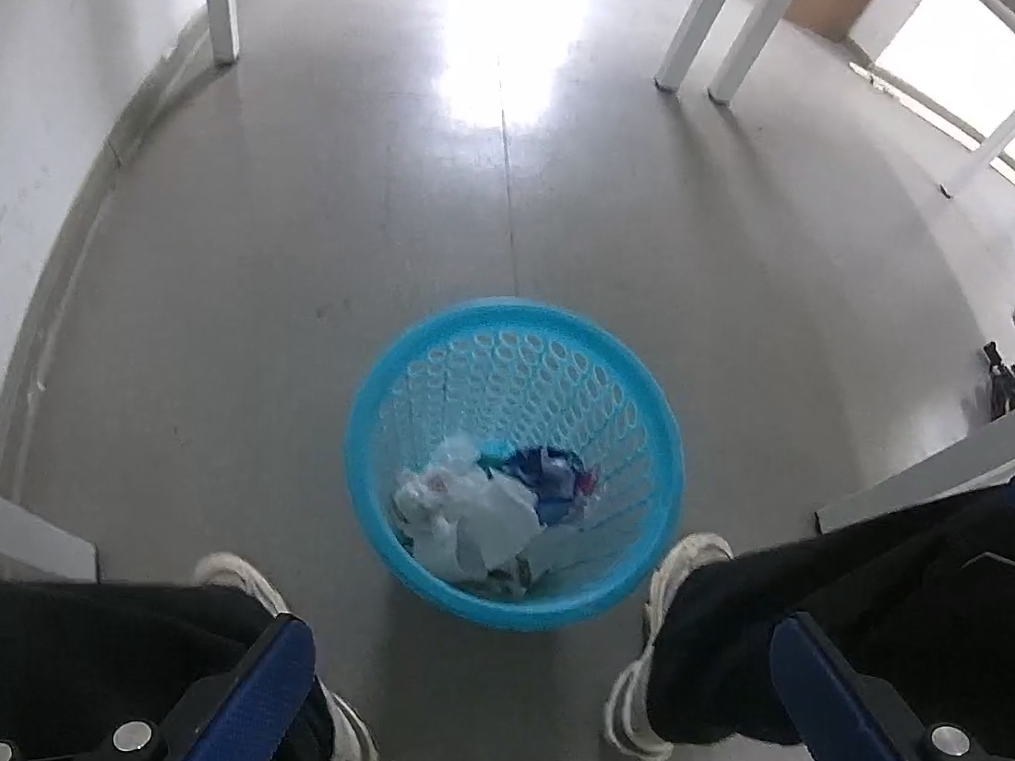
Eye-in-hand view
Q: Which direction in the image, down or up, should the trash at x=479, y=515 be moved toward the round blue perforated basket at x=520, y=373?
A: Up
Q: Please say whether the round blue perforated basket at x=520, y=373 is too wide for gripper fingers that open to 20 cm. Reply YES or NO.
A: YES
